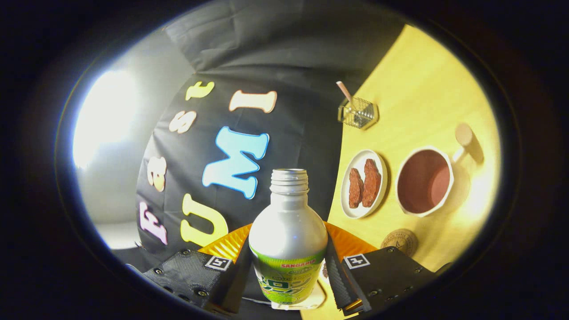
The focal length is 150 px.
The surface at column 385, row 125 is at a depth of 32.2 centimetres.
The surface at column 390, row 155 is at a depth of 28.5 centimetres.
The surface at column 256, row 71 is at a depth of 75.4 centimetres.
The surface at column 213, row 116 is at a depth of 70.9 centimetres.
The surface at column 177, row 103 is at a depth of 76.4 centimetres.
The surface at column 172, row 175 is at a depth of 62.1 centimetres.
